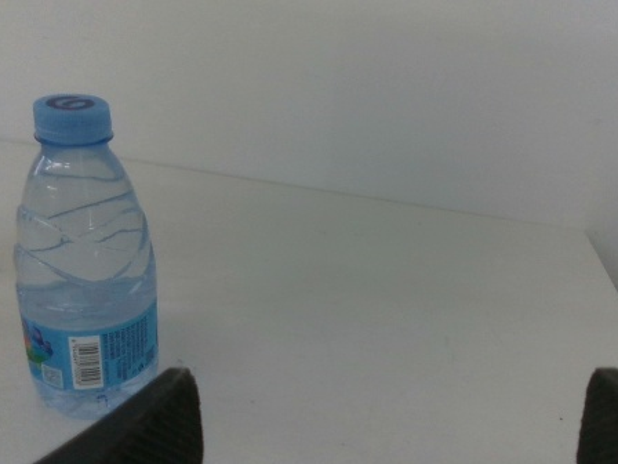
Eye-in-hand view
Q1. For this image, determine the depth of the bottle at 84,249. Reply in plain English.
A1. It's about 29.0cm away.

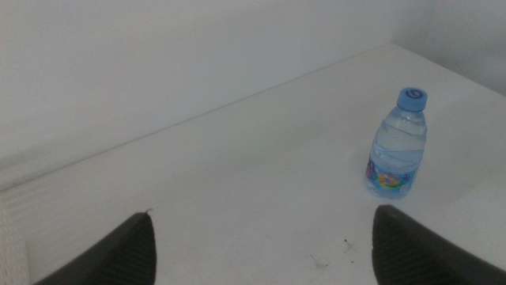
Q2. For this image, determine the depth of the bottle at 396,154. Reply in plain English.
A2. It's about 45.3cm away.

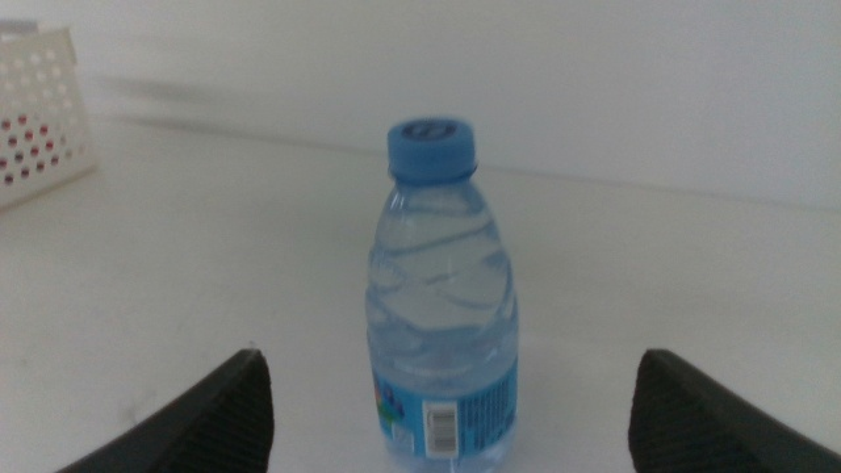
Q3. For this image, determine the depth of the bottle at 439,296. Reply in plain English.
A3. It's about 22.2cm away.

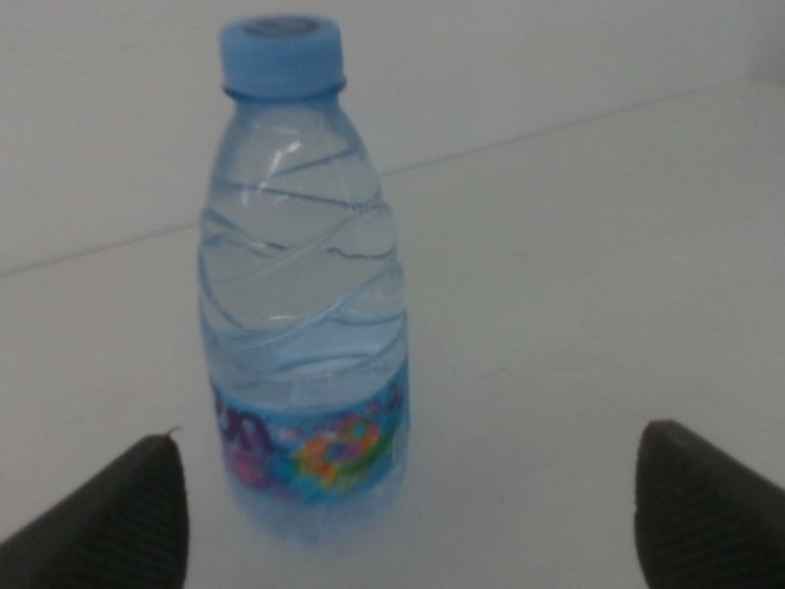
Q4. For this image, determine the depth of the bottle at 305,332. Reply in plain English.
A4. It's about 21.0cm away.

